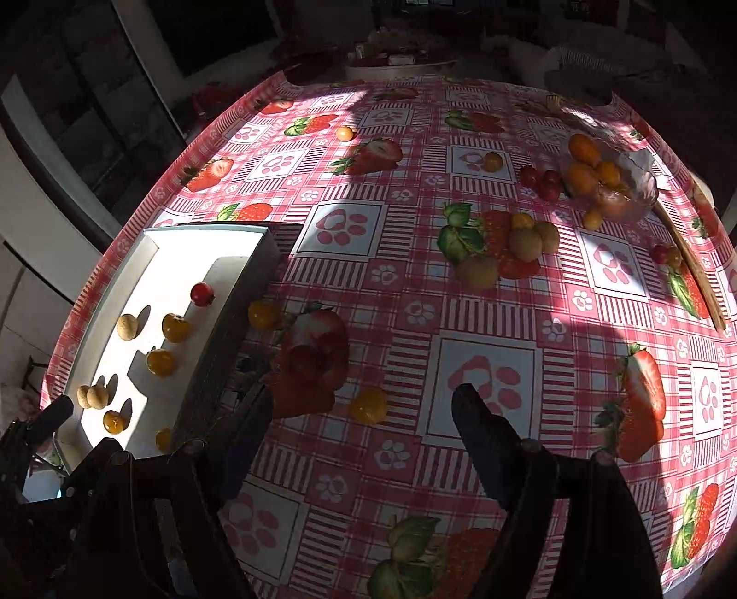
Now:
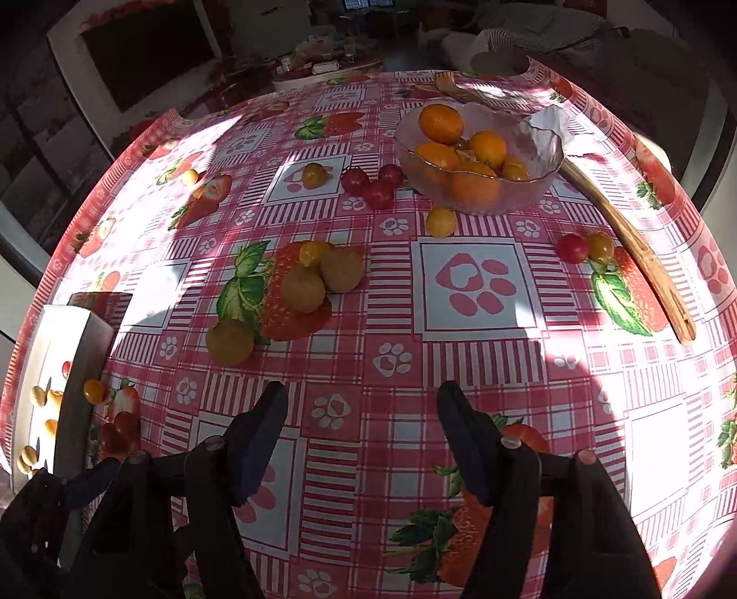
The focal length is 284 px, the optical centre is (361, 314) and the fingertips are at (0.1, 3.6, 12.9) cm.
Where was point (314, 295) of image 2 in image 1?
[537, 250]
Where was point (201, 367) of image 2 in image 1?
[435, 293]
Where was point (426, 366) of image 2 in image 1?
[599, 308]
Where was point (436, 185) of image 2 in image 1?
[588, 194]
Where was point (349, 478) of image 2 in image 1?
[570, 376]
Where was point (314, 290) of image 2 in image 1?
[538, 246]
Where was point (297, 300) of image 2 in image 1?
[527, 250]
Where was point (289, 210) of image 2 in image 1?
[478, 184]
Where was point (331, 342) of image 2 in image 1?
[545, 284]
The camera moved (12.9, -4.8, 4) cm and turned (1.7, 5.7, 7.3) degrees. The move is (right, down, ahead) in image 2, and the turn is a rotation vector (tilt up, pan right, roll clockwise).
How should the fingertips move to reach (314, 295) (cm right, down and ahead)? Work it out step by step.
Same point in image 1: (537, 250)
Lens distortion: too large to triangulate
Depth by eye ≈ 14.8 cm
Right of the camera = (x - centre x) · depth / focal length = (314 - 361) · 14.8 / 284 = -2.4 cm
Down from the camera = (y - centre y) · depth / focal length = (295 - 314) · 14.8 / 284 = -1.0 cm
From the fingertips = (right, down, depth) - fingertips = (-2.4, -1.0, 14.8) - (0.1, 3.6, 12.9) = (-2.5, -4.6, 1.9) cm
Between the fingers? no
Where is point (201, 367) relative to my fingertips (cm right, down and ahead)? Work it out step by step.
Same point in image 1: (435, 293)
Lens distortion: too large to triangulate
Depth by eye ≈ 15.5 cm
Right of the camera ≈ -10.0 cm
Down from the camera ≈ 3.3 cm
From the fingertips = (right, down, depth) - fingertips = (-10.0, 3.3, 15.5) - (0.1, 3.6, 12.9) = (-10.1, -0.3, 2.6) cm
Between the fingers? no
